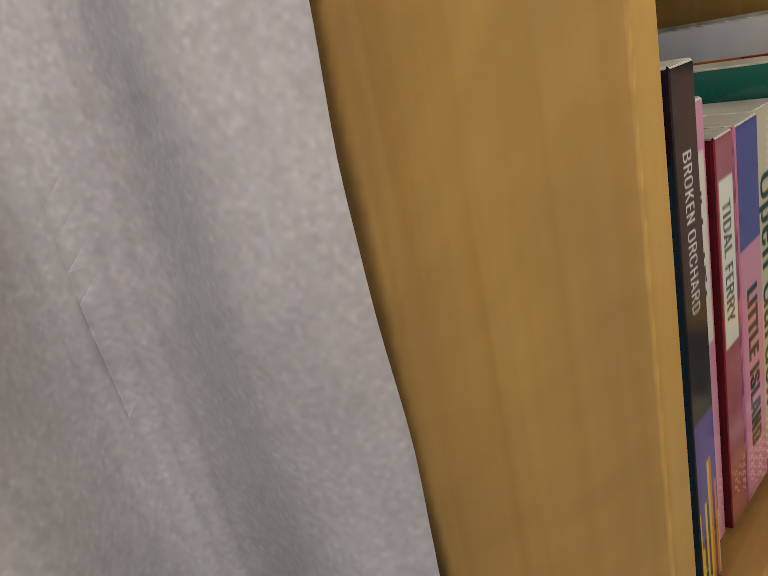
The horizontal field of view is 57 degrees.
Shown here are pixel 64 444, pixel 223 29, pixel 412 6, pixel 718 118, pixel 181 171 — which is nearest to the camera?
pixel 412 6

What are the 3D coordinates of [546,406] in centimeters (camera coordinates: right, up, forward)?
(5.5, -4.0, 23.9)

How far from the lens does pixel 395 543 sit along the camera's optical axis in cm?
30.3

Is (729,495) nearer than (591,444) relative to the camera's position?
No

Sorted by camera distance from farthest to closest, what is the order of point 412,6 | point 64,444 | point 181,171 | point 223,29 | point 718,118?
point 718,118, point 64,444, point 181,171, point 223,29, point 412,6

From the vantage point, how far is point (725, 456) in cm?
34.2

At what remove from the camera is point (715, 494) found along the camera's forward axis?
1.034 ft

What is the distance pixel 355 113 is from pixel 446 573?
0.202 meters

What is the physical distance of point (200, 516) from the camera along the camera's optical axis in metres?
0.366

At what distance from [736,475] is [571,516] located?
0.149 metres

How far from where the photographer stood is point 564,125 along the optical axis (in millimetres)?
197

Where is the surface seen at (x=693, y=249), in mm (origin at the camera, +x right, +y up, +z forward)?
(120, 15, 273)

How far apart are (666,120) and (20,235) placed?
10.27 inches

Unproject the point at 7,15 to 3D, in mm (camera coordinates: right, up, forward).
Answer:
(-150, 108, 281)

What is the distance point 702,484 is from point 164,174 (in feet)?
0.848

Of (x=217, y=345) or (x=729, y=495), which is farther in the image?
(x=729, y=495)

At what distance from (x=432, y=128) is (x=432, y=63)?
0.020 m

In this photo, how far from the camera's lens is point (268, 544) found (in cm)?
35.6

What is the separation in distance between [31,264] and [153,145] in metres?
0.080

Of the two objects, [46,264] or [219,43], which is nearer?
[219,43]

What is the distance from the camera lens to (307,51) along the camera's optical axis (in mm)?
244

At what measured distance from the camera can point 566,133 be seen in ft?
0.648

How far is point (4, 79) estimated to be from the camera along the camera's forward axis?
28.6 centimetres
